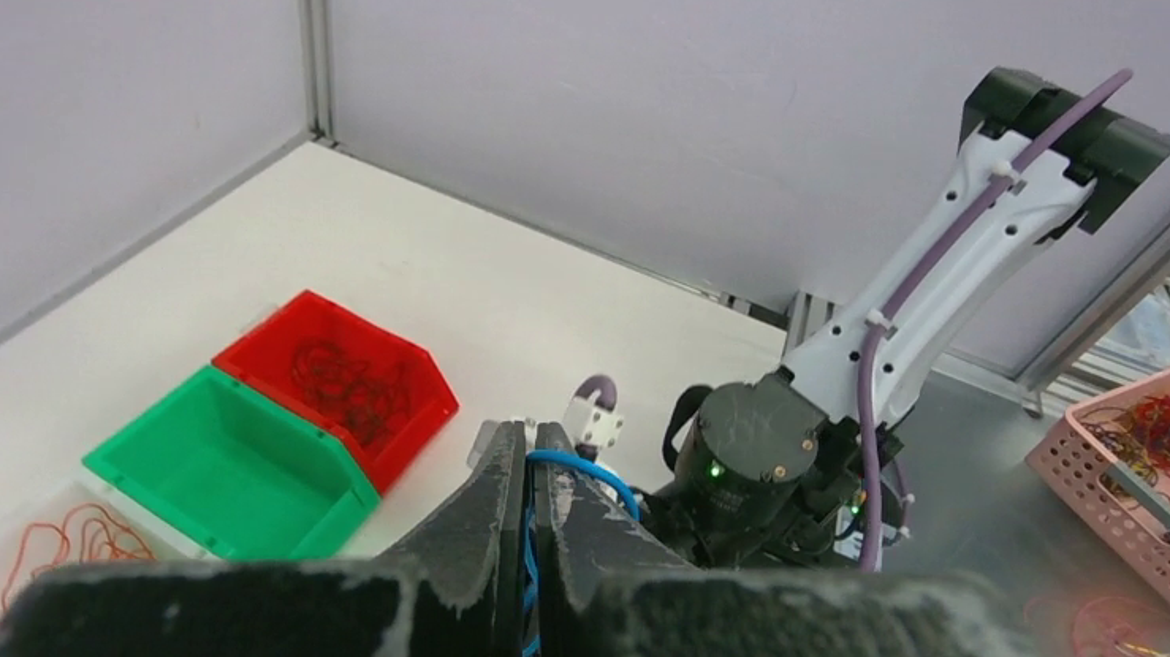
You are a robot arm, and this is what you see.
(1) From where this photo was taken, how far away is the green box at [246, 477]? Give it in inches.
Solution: Depth: 23.2 in.
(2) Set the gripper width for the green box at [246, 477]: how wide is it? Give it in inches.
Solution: I'd say 4.7 in.
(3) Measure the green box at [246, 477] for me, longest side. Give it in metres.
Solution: Somewhere around 0.183 m.
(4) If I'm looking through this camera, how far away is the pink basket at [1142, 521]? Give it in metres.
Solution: About 0.645 m.
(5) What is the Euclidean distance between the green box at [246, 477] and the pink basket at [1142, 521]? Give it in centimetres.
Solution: I'd say 83.1 cm.
